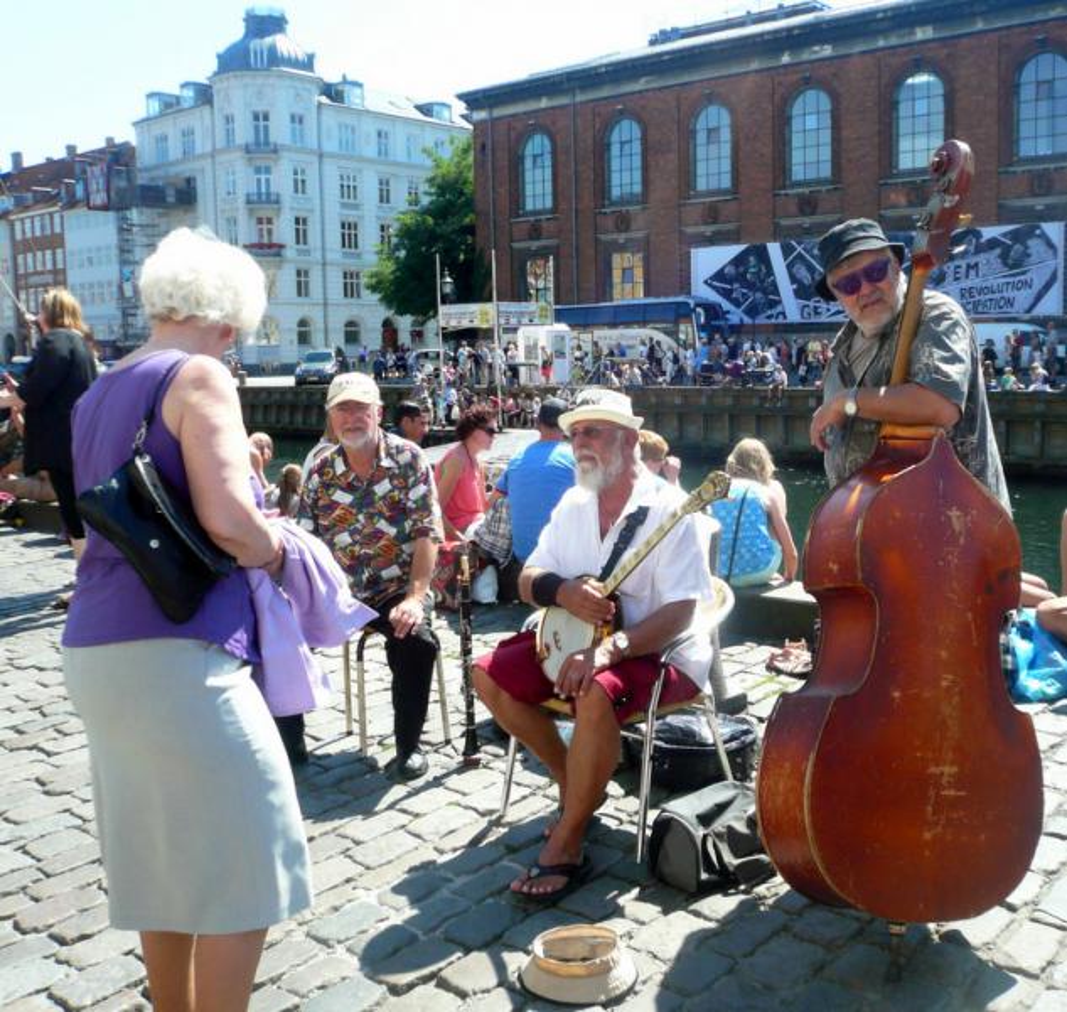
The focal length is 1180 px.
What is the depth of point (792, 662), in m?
6.57
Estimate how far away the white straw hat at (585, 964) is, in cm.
333.2
